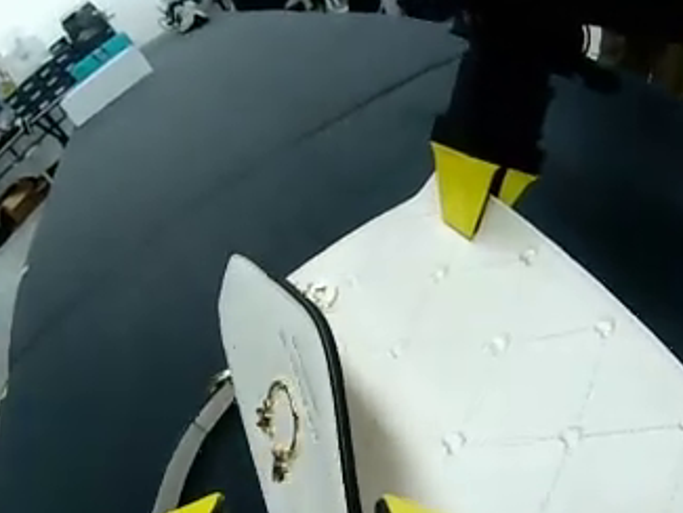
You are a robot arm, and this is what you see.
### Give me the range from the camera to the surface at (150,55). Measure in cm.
165.9

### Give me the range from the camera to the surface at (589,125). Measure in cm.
30.7

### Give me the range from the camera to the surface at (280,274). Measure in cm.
30.9

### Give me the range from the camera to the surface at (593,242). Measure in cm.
23.2

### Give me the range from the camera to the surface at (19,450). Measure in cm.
29.1

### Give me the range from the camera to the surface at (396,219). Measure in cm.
22.0

